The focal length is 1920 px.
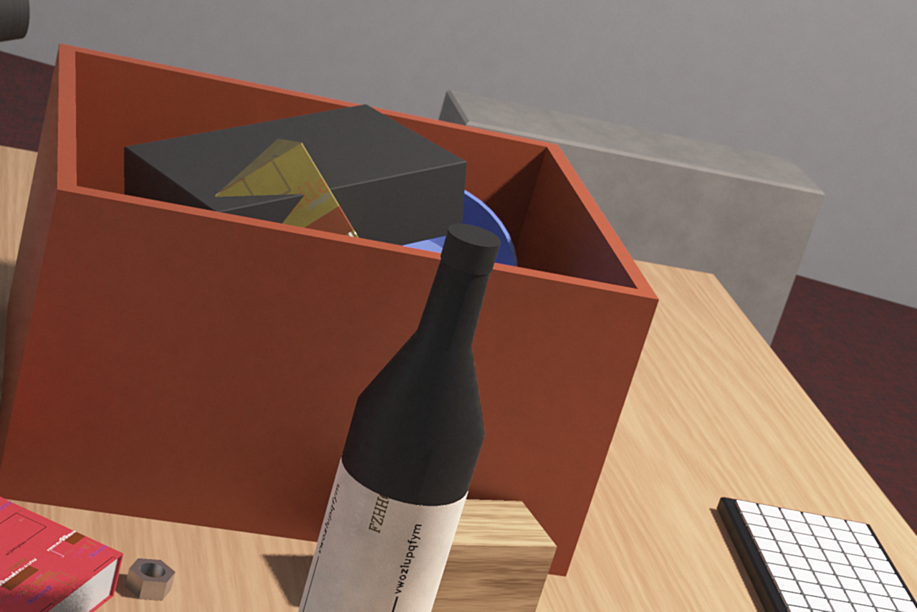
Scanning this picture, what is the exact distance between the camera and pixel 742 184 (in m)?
2.63

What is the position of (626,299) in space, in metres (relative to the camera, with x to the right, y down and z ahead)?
(0.112, -0.004, 1.279)

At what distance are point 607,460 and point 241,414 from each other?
399 millimetres

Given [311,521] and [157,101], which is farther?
[157,101]

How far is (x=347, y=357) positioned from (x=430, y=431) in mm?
205

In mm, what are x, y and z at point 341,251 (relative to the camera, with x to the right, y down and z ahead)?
(-75, -35, 1227)

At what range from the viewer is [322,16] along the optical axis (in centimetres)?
452.5

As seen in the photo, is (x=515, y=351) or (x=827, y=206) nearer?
(x=515, y=351)

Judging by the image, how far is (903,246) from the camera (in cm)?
463.6

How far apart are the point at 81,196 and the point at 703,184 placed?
154.9 centimetres

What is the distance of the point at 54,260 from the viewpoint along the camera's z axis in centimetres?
119.4

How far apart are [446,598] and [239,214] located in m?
0.29

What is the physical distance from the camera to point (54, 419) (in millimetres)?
1240

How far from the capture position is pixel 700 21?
4470mm

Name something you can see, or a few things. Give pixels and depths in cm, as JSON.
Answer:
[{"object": "nut", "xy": [150, 579], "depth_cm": 119.2}]

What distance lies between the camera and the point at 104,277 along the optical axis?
1.21m

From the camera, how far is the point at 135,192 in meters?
1.34
